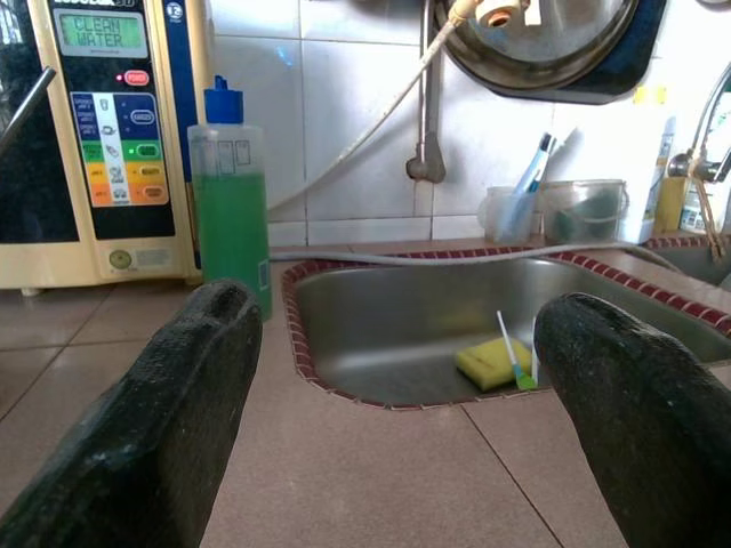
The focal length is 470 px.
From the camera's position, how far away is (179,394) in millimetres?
63

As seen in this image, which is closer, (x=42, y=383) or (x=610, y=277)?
(x=42, y=383)

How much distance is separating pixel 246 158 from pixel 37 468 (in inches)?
9.69

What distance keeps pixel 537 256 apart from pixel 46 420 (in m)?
0.589

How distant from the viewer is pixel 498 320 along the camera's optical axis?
66.8 centimetres

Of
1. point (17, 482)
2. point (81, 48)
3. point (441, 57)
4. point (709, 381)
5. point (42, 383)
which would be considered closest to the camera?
point (709, 381)

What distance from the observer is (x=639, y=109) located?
0.665 meters

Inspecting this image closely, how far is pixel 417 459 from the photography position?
0.256 meters

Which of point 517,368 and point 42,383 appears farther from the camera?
point 517,368

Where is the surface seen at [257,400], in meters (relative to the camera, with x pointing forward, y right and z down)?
(0.307, -0.074, 0.088)

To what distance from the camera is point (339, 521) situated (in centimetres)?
21.6

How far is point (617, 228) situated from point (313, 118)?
0.481m

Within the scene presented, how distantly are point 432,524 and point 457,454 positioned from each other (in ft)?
0.169

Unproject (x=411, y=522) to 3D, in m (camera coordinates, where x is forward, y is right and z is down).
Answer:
(0.215, 0.021, 0.119)

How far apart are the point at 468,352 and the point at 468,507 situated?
427 millimetres

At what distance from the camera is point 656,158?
65.4 centimetres

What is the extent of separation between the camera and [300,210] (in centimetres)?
65.2

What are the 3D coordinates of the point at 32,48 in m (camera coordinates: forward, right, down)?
(0.378, -0.276, -0.181)

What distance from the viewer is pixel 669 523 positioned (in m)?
0.063

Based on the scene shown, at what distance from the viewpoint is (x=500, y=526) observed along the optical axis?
8.39 inches

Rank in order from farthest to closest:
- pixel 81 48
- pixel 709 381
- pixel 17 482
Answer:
pixel 81 48 > pixel 17 482 > pixel 709 381

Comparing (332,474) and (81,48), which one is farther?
(81,48)

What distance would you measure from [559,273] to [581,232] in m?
0.066
